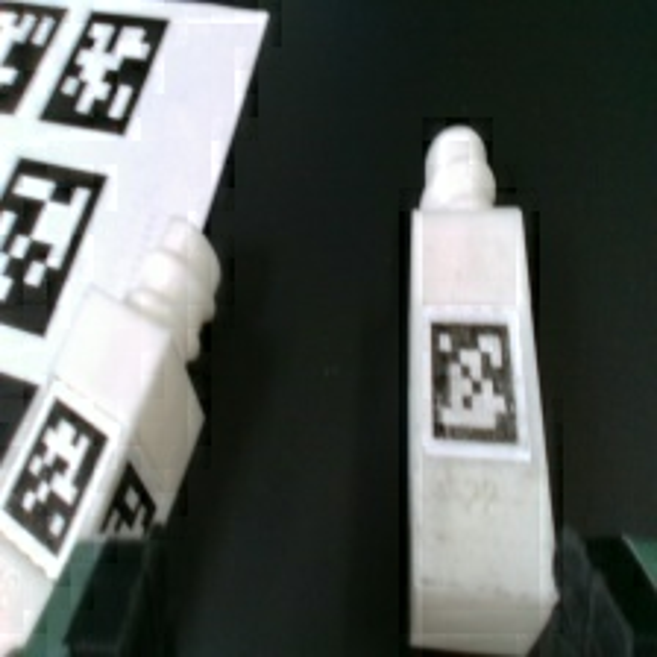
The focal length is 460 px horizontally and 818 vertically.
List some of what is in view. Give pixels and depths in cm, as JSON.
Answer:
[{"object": "marker board", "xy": [118, 118], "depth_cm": 21.3}, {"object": "leg", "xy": [470, 353], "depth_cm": 12.1}, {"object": "black tabletop", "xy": [324, 353], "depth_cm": 16.2}]

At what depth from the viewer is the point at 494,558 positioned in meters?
0.10

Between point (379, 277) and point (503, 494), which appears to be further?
point (379, 277)

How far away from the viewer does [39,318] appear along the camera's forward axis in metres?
0.18

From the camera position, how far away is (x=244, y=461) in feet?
0.50

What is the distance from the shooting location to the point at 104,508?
0.390 feet

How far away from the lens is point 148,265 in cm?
14.9

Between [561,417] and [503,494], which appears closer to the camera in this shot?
[503,494]

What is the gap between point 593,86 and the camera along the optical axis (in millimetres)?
191

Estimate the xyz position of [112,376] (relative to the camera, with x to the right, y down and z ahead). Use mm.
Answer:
(-62, 8, 130)

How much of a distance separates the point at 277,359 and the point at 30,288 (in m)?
0.10

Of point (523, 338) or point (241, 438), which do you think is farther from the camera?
point (241, 438)

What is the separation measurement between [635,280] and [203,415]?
0.15 metres

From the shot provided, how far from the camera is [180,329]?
0.477 ft

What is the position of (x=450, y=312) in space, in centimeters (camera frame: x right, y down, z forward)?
(3.2, -0.2, 12.6)

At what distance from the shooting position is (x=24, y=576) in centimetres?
11.4

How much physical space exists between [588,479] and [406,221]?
0.08 meters

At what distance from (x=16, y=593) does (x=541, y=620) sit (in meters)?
0.12
